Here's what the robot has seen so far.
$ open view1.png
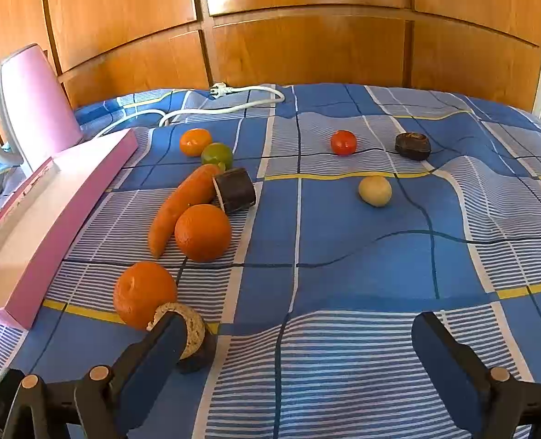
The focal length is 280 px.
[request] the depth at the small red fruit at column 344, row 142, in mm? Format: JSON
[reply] {"result_mm": 279}
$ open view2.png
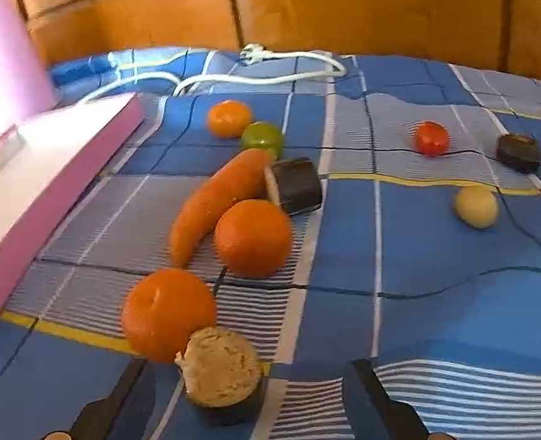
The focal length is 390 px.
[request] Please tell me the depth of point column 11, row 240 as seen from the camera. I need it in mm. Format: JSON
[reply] {"result_mm": 194}
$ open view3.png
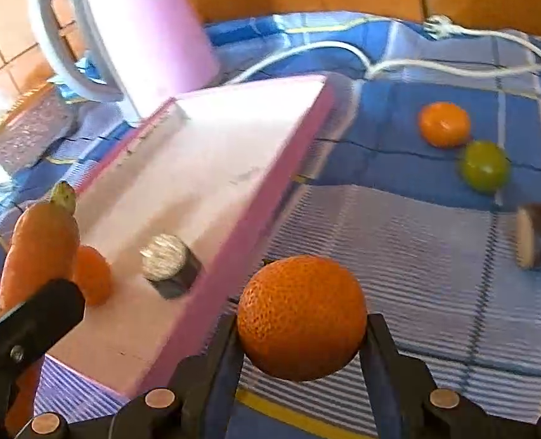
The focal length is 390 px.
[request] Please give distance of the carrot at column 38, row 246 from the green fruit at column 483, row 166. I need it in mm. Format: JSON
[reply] {"result_mm": 239}
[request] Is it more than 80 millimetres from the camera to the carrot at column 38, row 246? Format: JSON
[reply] {"result": true}
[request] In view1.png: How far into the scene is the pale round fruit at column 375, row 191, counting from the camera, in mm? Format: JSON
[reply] {"result_mm": 209}
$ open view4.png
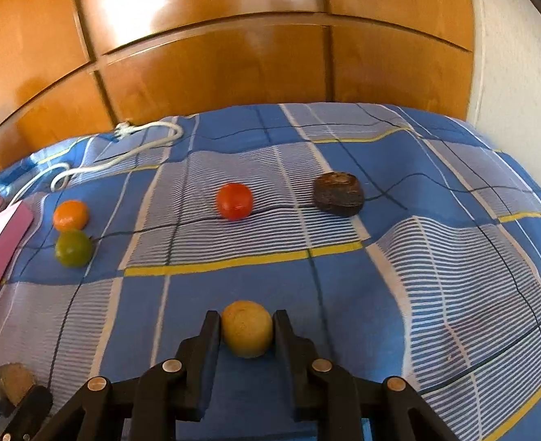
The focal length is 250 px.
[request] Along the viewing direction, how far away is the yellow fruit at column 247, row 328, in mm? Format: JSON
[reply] {"result_mm": 101}
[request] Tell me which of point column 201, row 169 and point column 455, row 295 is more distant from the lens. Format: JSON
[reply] {"result": "point column 201, row 169"}
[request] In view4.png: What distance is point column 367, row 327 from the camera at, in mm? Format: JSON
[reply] {"result_mm": 106}
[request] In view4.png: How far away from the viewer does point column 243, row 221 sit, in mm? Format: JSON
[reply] {"result_mm": 185}
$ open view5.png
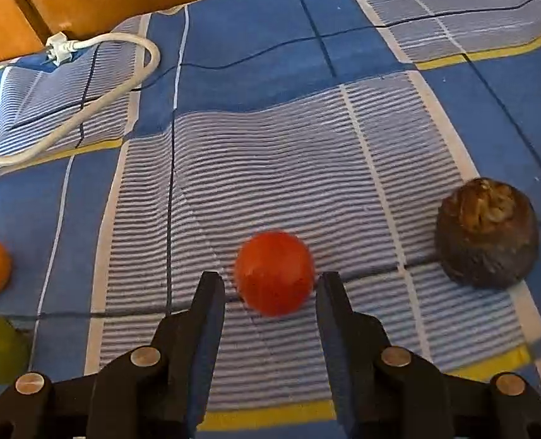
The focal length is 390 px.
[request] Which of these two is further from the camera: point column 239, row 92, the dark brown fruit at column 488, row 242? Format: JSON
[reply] {"result": "point column 239, row 92"}
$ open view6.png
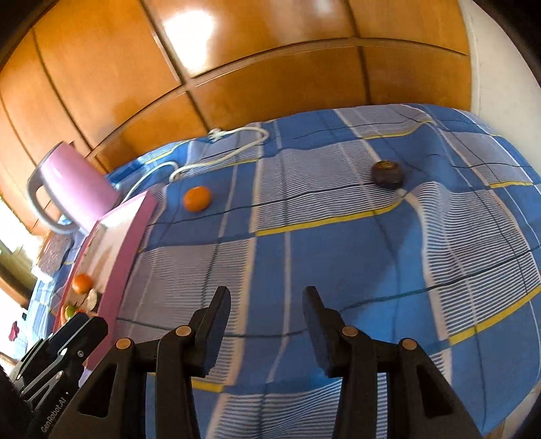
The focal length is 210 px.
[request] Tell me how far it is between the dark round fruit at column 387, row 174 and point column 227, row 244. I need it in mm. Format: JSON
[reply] {"result_mm": 196}
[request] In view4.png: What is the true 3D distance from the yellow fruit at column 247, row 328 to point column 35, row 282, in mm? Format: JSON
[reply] {"result_mm": 208}
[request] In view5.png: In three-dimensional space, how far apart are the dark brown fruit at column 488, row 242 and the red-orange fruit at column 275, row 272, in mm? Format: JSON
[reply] {"result_mm": 73}
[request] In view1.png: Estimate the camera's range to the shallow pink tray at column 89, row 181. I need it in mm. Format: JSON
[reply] {"result_mm": 254}
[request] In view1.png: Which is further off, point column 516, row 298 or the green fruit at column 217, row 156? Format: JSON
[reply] {"result": "green fruit at column 217, row 156"}
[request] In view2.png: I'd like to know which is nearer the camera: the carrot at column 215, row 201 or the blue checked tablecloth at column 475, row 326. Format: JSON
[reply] {"result": "blue checked tablecloth"}
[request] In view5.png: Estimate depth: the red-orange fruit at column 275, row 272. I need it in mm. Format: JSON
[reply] {"result_mm": 129}
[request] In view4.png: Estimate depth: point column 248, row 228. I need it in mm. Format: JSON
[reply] {"result_mm": 180}
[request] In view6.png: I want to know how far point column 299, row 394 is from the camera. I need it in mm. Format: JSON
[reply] {"result_mm": 108}
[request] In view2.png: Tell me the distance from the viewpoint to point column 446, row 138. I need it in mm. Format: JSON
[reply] {"result_mm": 276}
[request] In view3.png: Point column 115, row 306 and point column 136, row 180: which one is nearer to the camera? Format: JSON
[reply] {"result": "point column 115, row 306"}
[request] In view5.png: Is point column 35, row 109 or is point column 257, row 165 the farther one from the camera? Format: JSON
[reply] {"result": "point column 35, row 109"}
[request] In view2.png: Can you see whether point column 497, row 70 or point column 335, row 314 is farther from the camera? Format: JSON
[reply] {"result": "point column 497, row 70"}
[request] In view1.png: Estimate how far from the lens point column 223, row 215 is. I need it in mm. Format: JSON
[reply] {"result_mm": 187}
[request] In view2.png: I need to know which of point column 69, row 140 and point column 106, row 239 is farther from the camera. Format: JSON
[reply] {"result": "point column 69, row 140"}
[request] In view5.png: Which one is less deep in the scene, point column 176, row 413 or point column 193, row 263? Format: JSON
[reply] {"result": "point column 176, row 413"}
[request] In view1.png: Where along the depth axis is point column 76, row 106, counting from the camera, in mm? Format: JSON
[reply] {"result_mm": 532}
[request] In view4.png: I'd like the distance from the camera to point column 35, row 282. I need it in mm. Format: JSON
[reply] {"result_mm": 146}
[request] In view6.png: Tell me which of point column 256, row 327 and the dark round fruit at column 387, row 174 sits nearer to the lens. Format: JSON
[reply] {"result": "point column 256, row 327"}
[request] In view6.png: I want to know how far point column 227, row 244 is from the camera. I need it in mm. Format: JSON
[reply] {"result_mm": 227}
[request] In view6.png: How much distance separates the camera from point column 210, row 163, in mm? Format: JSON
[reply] {"result_mm": 322}
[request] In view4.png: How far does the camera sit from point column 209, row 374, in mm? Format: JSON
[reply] {"result_mm": 76}
